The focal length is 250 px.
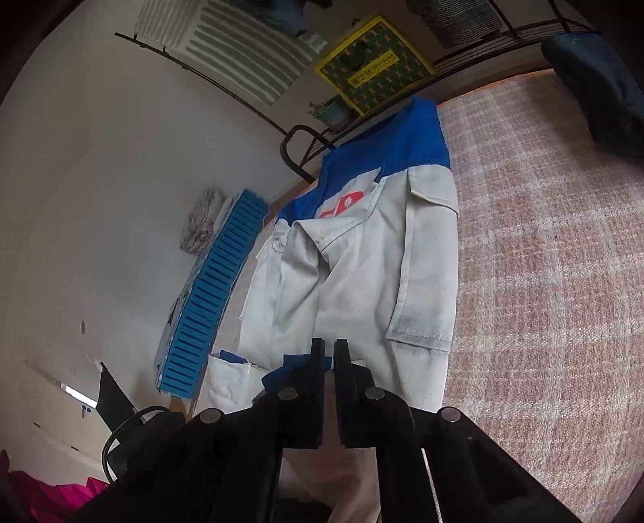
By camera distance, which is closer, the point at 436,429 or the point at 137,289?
the point at 436,429

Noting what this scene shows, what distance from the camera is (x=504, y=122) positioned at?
16.8 centimetres

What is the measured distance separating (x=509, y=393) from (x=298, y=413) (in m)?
0.11

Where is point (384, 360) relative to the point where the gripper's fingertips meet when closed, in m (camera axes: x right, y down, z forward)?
(0.039, 0.018, 0.028)

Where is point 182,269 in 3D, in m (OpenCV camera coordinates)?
(-1.548, -0.108, 2.376)

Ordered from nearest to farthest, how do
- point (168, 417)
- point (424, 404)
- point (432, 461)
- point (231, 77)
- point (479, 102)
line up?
point (432, 461)
point (424, 404)
point (168, 417)
point (479, 102)
point (231, 77)

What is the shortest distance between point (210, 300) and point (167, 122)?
5.148 feet

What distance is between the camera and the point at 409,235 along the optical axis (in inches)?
6.77

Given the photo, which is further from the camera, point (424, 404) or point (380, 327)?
point (380, 327)

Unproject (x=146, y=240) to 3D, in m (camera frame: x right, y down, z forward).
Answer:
(-1.878, -0.415, 2.093)

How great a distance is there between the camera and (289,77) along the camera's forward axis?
28.54 inches

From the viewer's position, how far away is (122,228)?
6.150 ft

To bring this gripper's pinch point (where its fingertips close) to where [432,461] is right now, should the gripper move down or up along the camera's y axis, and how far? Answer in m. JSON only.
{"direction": "down", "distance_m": 0.018}

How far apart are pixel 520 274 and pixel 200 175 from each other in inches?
97.83

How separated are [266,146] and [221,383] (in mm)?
1745

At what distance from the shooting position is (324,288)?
22.5 centimetres

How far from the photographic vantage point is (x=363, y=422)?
72mm

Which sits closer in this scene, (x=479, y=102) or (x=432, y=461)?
(x=432, y=461)

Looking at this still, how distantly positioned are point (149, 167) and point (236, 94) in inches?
62.08

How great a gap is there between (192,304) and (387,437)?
75.58 inches

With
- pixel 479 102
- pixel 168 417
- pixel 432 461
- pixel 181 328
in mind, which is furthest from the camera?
pixel 181 328

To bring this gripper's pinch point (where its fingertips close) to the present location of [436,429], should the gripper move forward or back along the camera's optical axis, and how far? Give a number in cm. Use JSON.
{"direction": "back", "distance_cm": 6.7}

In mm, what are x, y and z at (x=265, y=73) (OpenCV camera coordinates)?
(-238, -832, 716)

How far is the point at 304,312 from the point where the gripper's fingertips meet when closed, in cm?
13.2

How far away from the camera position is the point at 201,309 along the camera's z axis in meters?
1.72

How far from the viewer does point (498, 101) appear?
0.18m

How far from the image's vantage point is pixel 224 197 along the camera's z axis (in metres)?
2.20
